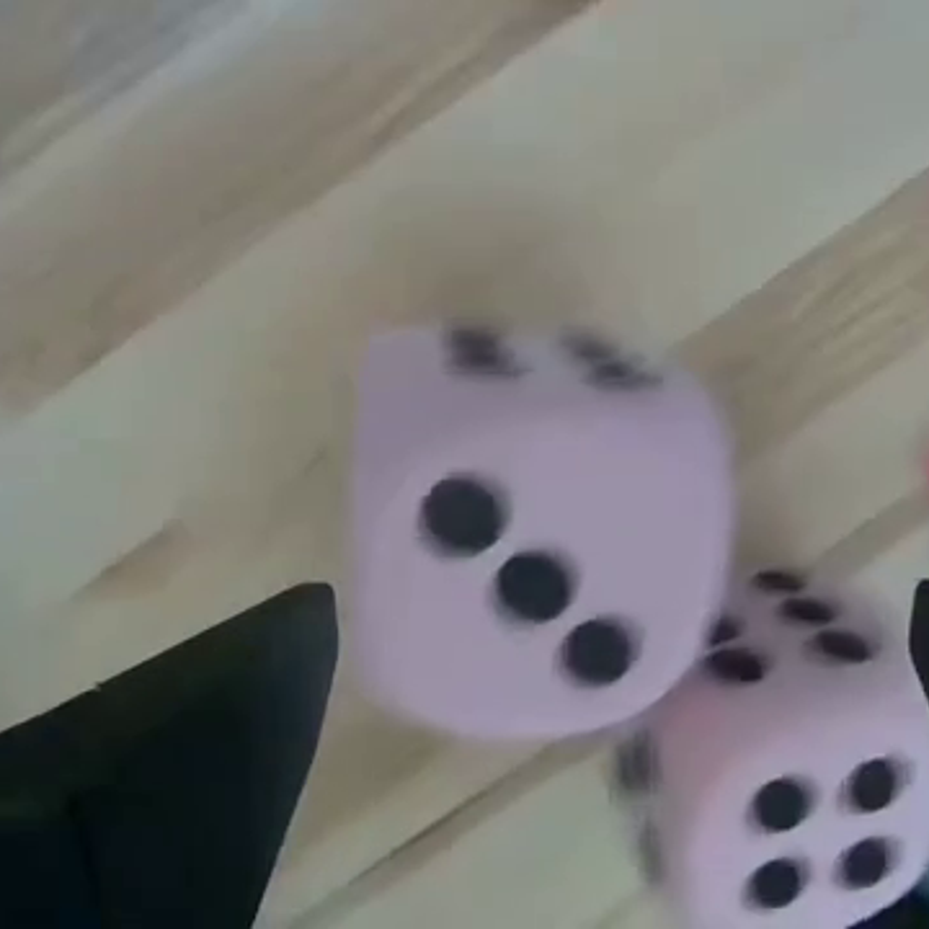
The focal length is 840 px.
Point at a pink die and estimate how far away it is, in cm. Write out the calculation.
Location: (540, 447)
Opposite edges: (355, 529), (729, 539)
Size in pixels = sqrt((729 - 355)**2 + (539 - 529)**2) = 374 px
Real size ~ 7.6 cm
Depth = focal length * real size / size in pixels = 840 * 7.6 / 374 = 17.1 cm
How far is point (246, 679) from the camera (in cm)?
8.0
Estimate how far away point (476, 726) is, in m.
0.176
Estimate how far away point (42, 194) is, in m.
0.194
